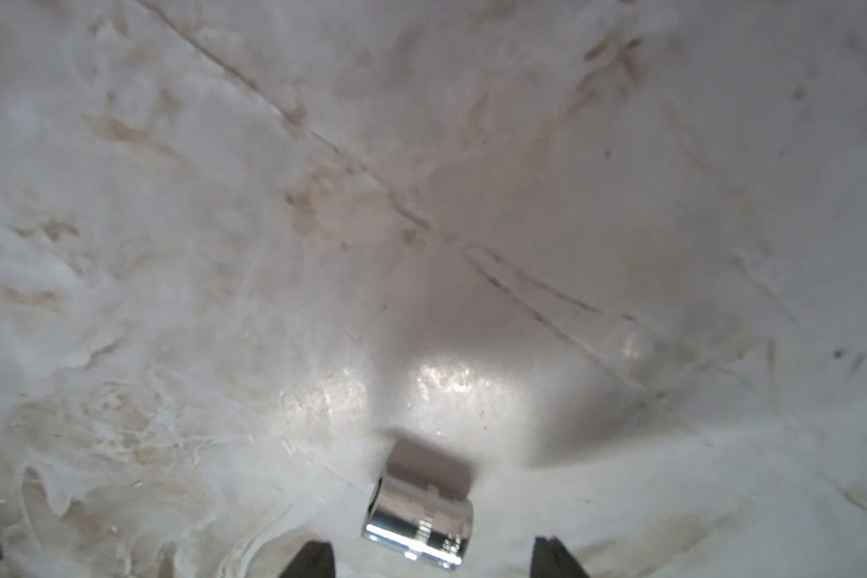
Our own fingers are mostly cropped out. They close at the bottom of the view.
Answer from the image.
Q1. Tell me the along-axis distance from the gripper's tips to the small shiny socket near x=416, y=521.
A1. 0.8 cm

